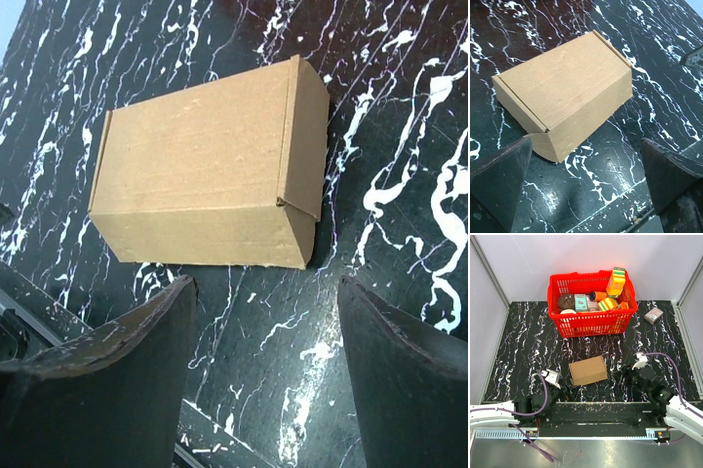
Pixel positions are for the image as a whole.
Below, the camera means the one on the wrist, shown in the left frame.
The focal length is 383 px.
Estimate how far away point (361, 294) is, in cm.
12.1
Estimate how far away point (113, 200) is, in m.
0.288
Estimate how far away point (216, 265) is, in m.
0.291
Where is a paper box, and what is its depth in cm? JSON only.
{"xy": [202, 166], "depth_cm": 24.8}
